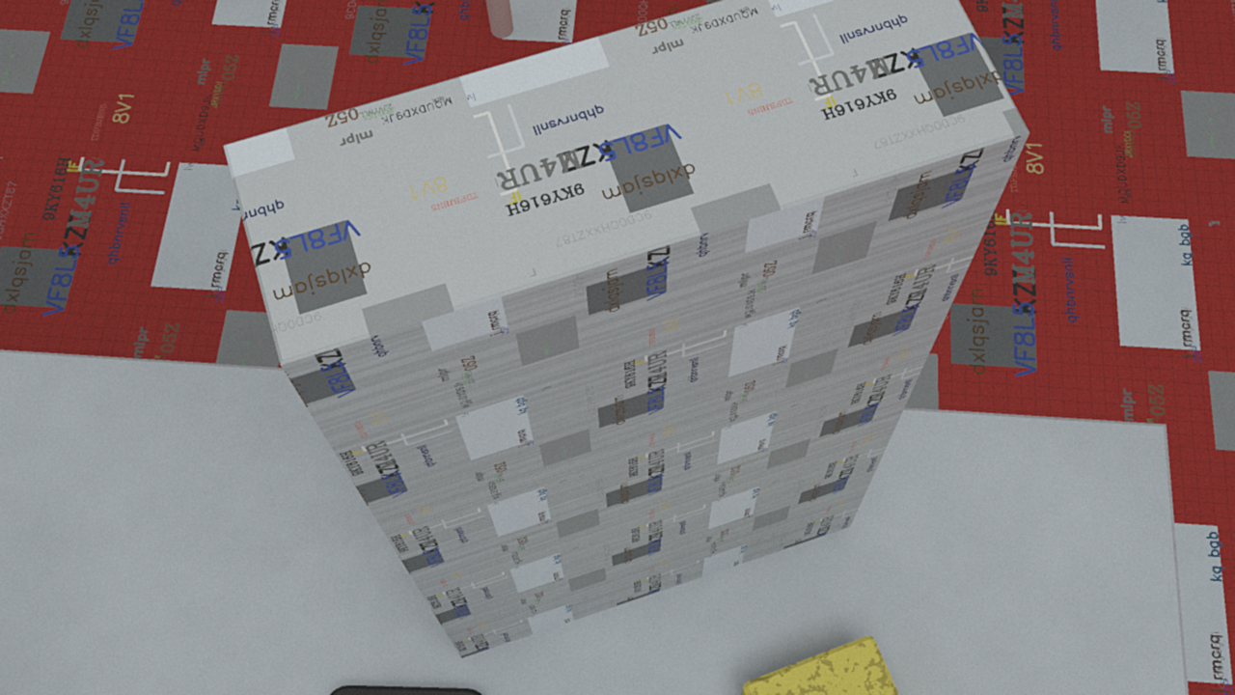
### In terms of depth, which comes first from the camera: the surface at (935, 84) or the surface at (483, 670)? Answer in a sentence.
The nearer one is the surface at (935, 84).

### In terms of depth, which comes first from the camera: the surface at (1168, 271) or the box located at (629, 291)? Answer in a sentence.
The nearer one is the box located at (629, 291).

### In terms of depth, which comes first from the camera: the surface at (746, 282) or the surface at (529, 41)? Answer in a sentence.
The nearer one is the surface at (746, 282).

